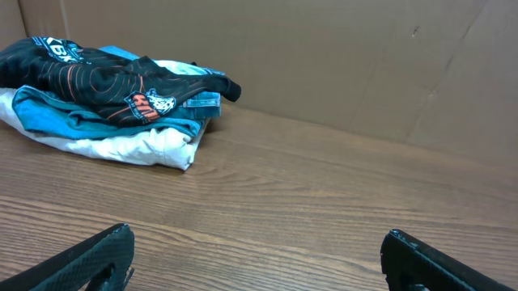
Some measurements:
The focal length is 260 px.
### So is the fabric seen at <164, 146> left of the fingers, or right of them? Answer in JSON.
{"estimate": "left"}

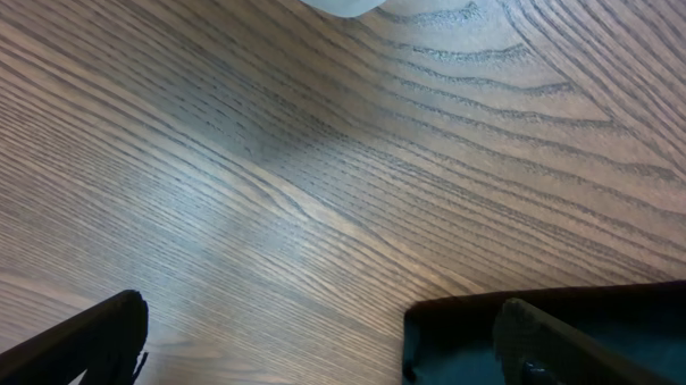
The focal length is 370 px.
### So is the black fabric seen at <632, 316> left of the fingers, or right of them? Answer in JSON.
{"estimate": "right"}

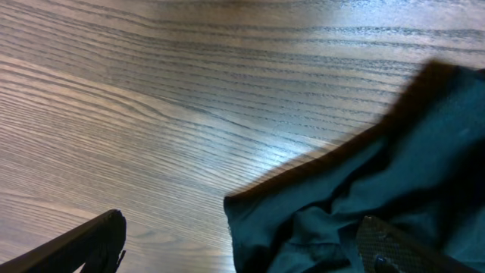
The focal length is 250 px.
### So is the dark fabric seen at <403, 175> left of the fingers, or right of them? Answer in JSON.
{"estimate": "right"}

